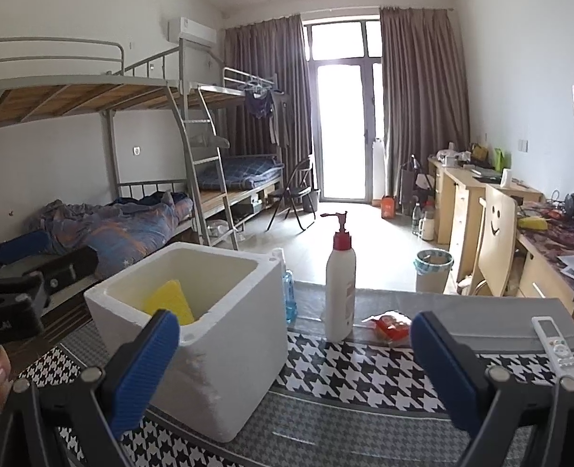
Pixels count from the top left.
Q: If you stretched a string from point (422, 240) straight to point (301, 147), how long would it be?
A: It's about 2.03 m.
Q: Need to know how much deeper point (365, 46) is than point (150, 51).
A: About 0.71 m further away.
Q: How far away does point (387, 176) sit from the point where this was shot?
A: I'd say 3.53 m.
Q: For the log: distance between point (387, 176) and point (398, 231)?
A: roughly 0.95 m
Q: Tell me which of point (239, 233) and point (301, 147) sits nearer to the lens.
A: Point (239, 233) is closer to the camera.
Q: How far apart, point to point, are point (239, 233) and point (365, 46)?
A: My estimate is 2.96 m.
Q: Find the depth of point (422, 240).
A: It's roughly 2.62 m from the lens.
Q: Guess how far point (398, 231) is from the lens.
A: About 2.90 m.
